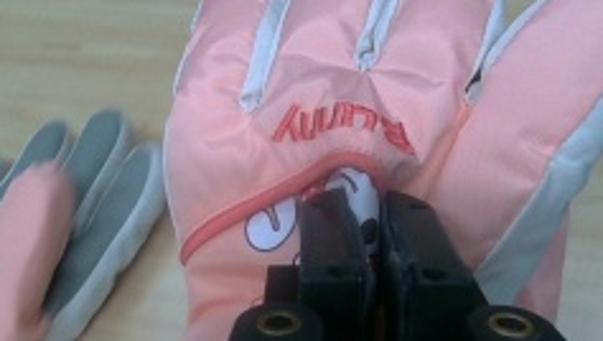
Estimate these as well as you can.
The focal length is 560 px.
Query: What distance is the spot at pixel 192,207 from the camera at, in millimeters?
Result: roughly 148 mm
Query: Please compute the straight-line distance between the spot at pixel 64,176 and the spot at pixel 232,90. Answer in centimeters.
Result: roughly 11.4 cm
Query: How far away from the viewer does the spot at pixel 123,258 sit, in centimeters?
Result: roughly 24.6 cm
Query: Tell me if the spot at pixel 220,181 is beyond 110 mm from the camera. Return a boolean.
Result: true
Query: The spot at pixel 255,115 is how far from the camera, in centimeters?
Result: roughly 14.7 cm
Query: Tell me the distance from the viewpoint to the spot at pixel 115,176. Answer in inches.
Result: roughly 10.2 in
